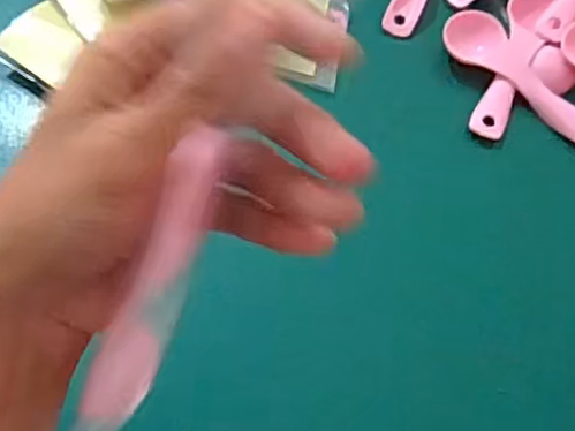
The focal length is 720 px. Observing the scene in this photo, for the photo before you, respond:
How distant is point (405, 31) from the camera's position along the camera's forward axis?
1.549 ft

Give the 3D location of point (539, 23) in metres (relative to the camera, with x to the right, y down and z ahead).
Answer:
(0.154, -0.118, 0.461)

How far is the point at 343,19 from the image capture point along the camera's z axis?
1.535 feet

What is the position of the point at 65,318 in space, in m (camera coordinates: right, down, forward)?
(-0.066, 0.030, 0.209)

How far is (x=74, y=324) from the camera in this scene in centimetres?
21.1

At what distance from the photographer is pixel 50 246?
0.622 feet

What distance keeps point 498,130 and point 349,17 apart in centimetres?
11.9

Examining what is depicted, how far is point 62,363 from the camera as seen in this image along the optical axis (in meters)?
0.215

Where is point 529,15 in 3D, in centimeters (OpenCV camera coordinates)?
(14.9, -12.4, 46.4)

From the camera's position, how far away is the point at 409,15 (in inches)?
18.54

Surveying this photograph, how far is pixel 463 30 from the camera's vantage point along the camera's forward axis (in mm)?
460

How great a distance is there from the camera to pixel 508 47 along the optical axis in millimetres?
456

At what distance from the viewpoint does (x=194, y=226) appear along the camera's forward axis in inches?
7.45

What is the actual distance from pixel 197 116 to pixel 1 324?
8.4 centimetres
